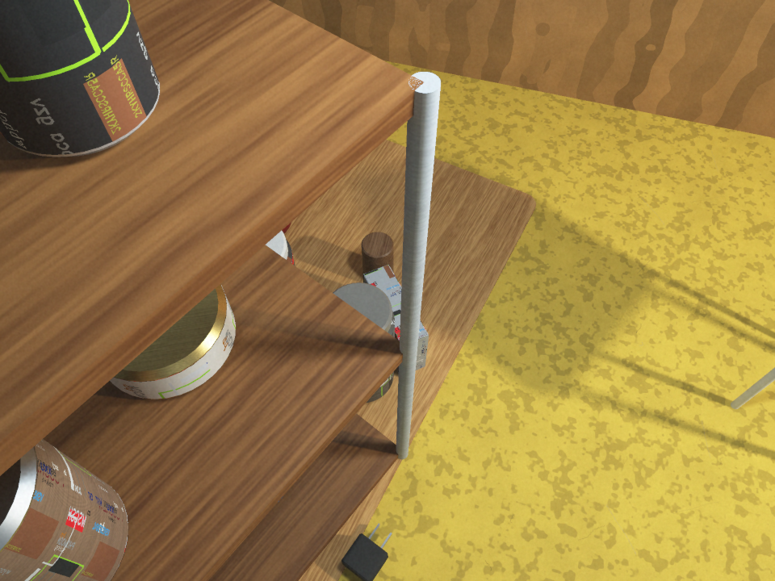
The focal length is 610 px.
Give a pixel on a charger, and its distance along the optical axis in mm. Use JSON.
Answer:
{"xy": [366, 557], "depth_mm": 507}

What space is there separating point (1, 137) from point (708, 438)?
0.606 meters

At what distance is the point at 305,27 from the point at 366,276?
0.374 metres

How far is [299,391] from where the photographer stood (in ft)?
1.229

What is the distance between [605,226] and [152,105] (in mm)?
616

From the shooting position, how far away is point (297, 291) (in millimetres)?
413

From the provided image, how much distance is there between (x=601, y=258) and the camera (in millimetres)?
695

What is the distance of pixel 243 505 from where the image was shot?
338mm

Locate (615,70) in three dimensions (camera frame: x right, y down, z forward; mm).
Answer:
(292, -282, 787)

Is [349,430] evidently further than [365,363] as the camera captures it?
Yes

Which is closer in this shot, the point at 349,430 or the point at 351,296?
the point at 351,296

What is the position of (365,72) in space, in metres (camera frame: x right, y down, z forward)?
(-0.008, -0.078, 0.220)

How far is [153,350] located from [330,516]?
0.258m

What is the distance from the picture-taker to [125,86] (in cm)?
18.7

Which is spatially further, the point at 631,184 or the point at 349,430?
the point at 631,184

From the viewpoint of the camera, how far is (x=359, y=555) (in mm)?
508

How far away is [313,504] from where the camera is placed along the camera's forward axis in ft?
1.764

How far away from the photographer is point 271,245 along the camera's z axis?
0.566 metres
